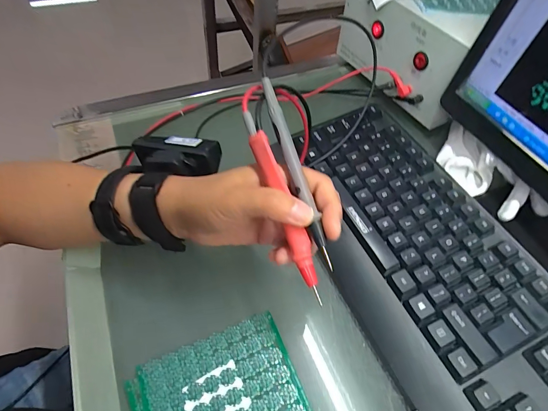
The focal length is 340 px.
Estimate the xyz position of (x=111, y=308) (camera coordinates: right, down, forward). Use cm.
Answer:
(-15.4, 9.8, 32.9)

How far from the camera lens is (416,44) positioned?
42.2 cm

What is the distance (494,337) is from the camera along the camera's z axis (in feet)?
0.854

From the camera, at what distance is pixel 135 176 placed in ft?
0.938

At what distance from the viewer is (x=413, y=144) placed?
15.08 inches

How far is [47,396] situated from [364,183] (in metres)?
0.468

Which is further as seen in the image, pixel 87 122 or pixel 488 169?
pixel 87 122

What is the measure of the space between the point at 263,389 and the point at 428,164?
0.275 metres

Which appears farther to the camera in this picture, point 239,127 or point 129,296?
point 239,127

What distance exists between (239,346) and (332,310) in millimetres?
88

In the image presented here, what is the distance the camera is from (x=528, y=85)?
309 mm

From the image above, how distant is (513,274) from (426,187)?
4.32 inches

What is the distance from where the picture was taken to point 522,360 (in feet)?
0.847

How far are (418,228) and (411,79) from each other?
22.9 cm

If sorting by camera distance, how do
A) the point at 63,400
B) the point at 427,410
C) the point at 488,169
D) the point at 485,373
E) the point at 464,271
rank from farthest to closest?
the point at 63,400 → the point at 488,169 → the point at 427,410 → the point at 464,271 → the point at 485,373

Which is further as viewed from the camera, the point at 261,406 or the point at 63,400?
the point at 63,400

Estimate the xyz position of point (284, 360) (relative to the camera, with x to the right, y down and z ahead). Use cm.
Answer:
(0.9, 12.8, 27.8)

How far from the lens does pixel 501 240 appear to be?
307 millimetres

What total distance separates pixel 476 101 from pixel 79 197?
40.2 centimetres

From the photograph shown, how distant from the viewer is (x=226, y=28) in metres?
1.445

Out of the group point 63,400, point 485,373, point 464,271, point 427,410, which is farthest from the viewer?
point 63,400

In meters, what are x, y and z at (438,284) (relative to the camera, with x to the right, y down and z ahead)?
(0.142, 0.068, 0.288)

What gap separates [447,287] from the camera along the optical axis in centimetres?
28.6
